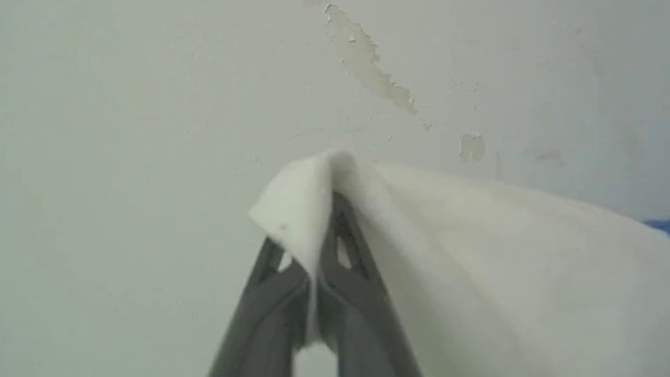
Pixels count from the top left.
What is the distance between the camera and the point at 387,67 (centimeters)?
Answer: Looks like 26.5 centimeters.
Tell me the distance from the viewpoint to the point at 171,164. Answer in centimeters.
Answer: 24.5 centimeters, roughly.
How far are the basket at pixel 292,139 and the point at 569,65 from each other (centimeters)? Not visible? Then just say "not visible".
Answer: not visible
